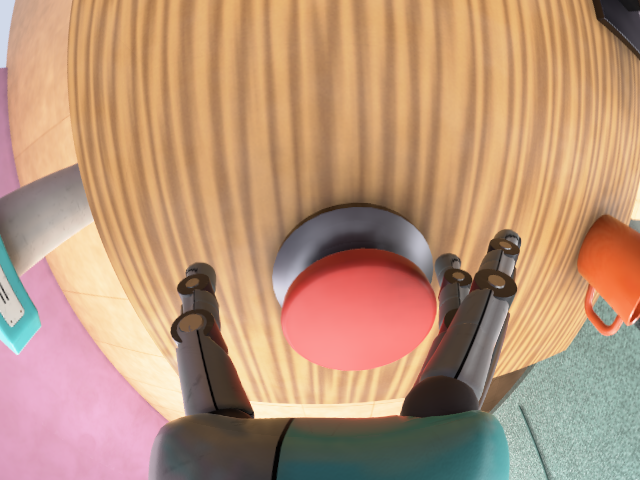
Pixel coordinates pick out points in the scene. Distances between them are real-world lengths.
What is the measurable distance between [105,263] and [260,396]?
156.1 centimetres

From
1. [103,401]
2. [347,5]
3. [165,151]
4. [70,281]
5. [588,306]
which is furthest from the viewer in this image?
[103,401]

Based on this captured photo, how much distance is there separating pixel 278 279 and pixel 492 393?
116.64 inches

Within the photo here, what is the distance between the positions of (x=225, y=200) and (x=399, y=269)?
111mm

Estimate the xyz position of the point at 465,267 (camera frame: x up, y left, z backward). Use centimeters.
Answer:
(-2.1, -11.2, -17.0)

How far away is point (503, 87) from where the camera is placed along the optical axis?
10.9 centimetres

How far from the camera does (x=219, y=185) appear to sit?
146 millimetres

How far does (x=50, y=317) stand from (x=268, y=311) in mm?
2506

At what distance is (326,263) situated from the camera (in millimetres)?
119

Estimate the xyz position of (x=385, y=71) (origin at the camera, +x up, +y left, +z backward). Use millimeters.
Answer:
(92, -36, -113)

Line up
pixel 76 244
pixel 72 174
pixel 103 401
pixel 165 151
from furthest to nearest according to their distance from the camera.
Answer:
pixel 103 401, pixel 76 244, pixel 72 174, pixel 165 151

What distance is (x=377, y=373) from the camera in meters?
0.23

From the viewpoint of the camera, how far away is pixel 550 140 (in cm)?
12.0

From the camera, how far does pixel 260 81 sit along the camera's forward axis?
0.12m

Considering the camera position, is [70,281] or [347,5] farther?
[70,281]

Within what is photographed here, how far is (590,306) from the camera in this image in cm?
15.7

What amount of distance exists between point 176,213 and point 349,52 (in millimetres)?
149

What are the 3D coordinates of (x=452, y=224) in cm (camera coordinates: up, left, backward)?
(1.1, -9.0, -15.4)

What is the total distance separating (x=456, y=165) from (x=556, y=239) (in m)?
0.14

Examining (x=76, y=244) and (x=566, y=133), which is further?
(x=76, y=244)

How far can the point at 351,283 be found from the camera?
0.384ft

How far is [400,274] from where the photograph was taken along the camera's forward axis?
114 millimetres
